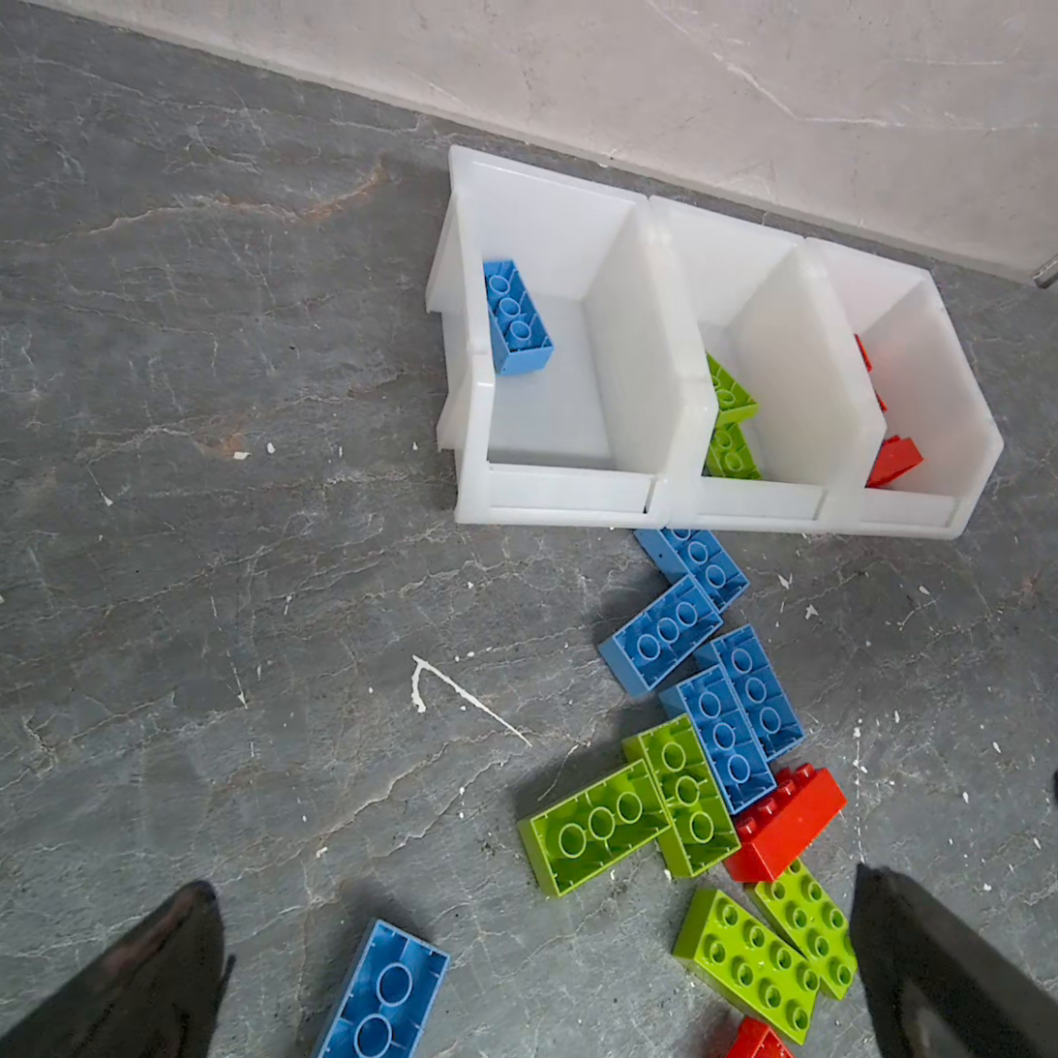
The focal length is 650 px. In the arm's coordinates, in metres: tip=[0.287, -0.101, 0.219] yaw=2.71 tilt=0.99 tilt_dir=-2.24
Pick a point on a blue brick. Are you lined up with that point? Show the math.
Blue brick: pixel (366, 1050)
Where the gripper would land if it went straight down: (377, 924)
Offset right in the picture: about 0.001 m
Offset up in the picture: about -0.038 m
Picture right, in the arm's axes = (cos(yaw), sin(yaw)) = (cos(2.71), sin(2.71)) = (-0.908, 0.418)
Picture up, in the arm's axes = (-sin(yaw), cos(yaw)) = (-0.418, -0.908)
Move = offset right * picture right + offset up * picture up = 0.001 * (-0.908, 0.418) + (-0.038) * (-0.418, -0.908) = (0.015, 0.035) m
Target = tip + move = (0.287, -0.101) + (0.015, 0.035) = (0.302, -0.066) m
Length of the move = sqrt(0.015^2 + 0.035^2) = 0.038 m
Lined up (within 0.02 m)? 0.038 >= 0.02, so no
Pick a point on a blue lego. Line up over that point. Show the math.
Blue lego: pixel (701, 695)
Where the gripper would land if it went straight down: (377, 924)
Offset right in the picture: about 0.153 m
Offset up in the picture: about 0.097 m
Picture right, in the arm's axes = (cos(yaw), sin(yaw)) = (cos(2.71), sin(2.71)) = (-0.908, 0.418)
Picture up, in the arm's axes = (-sin(yaw), cos(yaw)) = (-0.418, -0.908)
Move = offset right * picture right + offset up * picture up = 0.153 * (-0.908, 0.418) + 0.097 * (-0.418, -0.908) = (-0.179, -0.024) m
Target = tip + move = (0.287, -0.101) + (-0.179, -0.024) = (0.108, -0.125) m
Length of the move = sqrt((-0.179)^2 + (-0.024)^2) = 0.181 m
Lined up already (within 0.02 m)? 0.181 >= 0.02, so no
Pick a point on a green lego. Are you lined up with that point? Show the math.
Green lego: pixel (746, 961)
Where the gripper would land if it went straight down: (377, 924)
Offset right in the picture: about 0.166 m
Offset up in the picture: about -0.015 m
Picture right, in the arm's axes = (cos(yaw), sin(yaw)) = (cos(2.71), sin(2.71)) = (-0.908, 0.418)
Picture up, in the arm's axes = (-sin(yaw), cos(yaw)) = (-0.418, -0.908)
Move = offset right * picture right + offset up * picture up = 0.166 * (-0.908, 0.418) + (-0.015) * (-0.418, -0.908) = (-0.144, 0.083) m
Target = tip + move = (0.287, -0.101) + (-0.144, 0.083) = (0.143, -0.018) m
Length of the move = sqrt((-0.144)^2 + 0.083^2) = 0.166 m
Lined up (within 0.02 m)? 0.166 >= 0.02, so no
